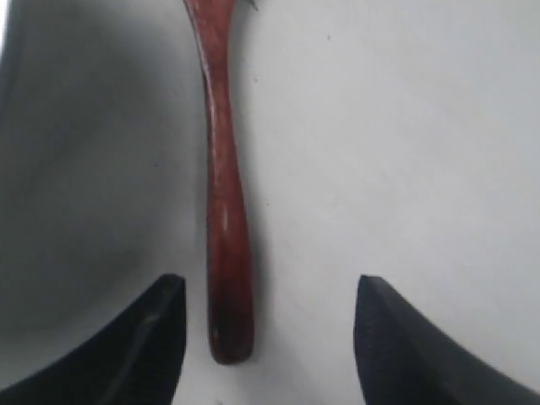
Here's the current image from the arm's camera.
**Range to the spot at pixel column 399, row 309?**
9.8 centimetres.

**Is the gap between the camera and the spot at pixel column 343, row 107 smaller than 9.5 centimetres? Yes or no?**
No.

**dist the spot at pixel column 482, row 329 to the spot at pixel column 71, row 193?**
17.0 centimetres.

**What's nearer the camera in this picture, the spot at pixel column 100, row 201 or the spot at pixel column 482, row 329?**
The spot at pixel column 100, row 201.

